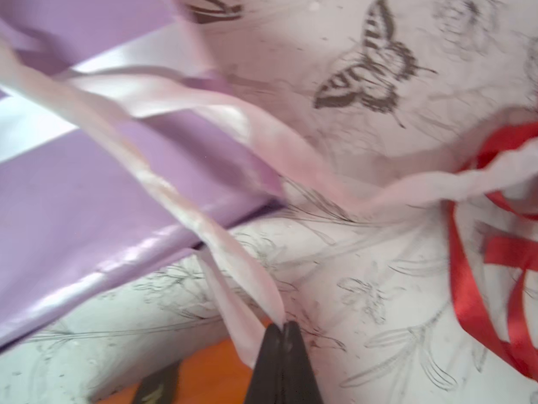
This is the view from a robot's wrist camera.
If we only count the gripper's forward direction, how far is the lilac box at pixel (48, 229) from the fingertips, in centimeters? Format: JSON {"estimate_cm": 2.7}
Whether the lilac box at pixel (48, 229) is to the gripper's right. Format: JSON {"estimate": false}
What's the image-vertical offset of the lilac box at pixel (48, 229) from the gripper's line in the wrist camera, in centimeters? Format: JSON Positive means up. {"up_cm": 2.1}
